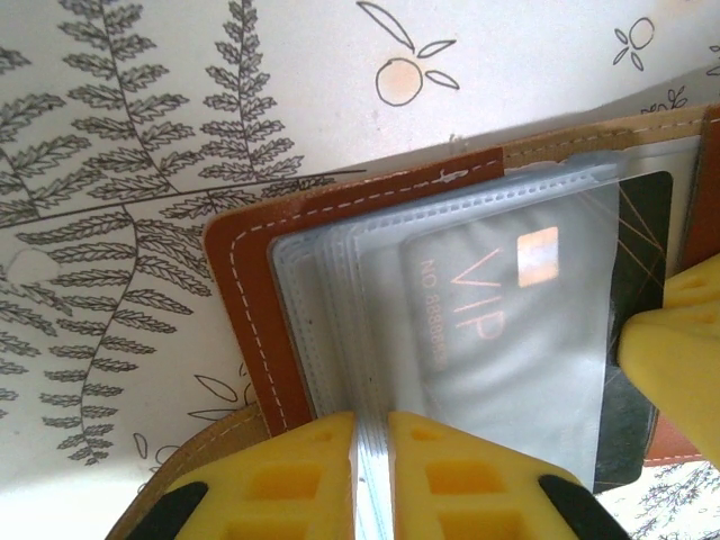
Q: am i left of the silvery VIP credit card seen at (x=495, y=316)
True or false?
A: true
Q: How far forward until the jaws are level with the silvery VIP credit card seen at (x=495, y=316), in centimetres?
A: Estimated 0.6 centimetres.
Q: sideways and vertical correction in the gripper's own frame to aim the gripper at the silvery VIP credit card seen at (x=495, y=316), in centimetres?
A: Move the gripper 2.5 centimetres right and 2.5 centimetres up.
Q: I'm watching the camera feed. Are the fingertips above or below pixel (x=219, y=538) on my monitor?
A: The fingertips appear above pixel (x=219, y=538) in the camera image.
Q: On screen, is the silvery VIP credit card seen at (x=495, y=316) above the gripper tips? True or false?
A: True.
